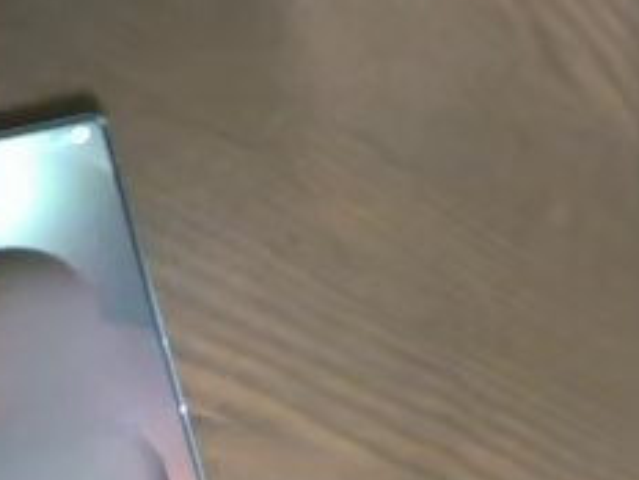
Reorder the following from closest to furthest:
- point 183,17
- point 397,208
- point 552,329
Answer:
point 183,17 < point 397,208 < point 552,329

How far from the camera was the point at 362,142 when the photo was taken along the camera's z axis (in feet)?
1.04

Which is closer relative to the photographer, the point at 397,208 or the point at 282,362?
the point at 282,362

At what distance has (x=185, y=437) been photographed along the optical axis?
0.28m

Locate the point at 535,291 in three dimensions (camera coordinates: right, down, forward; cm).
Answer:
(9.3, 2.2, 37.4)

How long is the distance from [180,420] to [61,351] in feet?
0.13

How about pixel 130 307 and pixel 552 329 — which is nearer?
pixel 130 307

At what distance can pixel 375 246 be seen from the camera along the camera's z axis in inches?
12.73

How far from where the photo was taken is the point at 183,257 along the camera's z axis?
28.1cm

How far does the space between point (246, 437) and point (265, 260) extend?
58 millimetres

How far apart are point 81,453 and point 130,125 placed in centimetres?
9.5

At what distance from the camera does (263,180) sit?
296 mm

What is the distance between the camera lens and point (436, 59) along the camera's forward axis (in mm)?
336

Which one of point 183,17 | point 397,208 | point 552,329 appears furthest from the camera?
point 552,329

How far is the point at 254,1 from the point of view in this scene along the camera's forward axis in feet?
0.95

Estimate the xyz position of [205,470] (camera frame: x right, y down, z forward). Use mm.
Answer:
(-35, 72, 289)

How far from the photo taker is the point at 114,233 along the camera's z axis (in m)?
0.26

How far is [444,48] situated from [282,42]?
7.3cm

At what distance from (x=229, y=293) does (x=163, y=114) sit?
5.9 cm

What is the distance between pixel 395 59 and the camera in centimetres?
32.5

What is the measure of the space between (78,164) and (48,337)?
48 mm

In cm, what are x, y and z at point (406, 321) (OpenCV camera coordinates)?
(3.3, 3.0, 33.4)

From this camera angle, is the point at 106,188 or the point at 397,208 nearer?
the point at 106,188
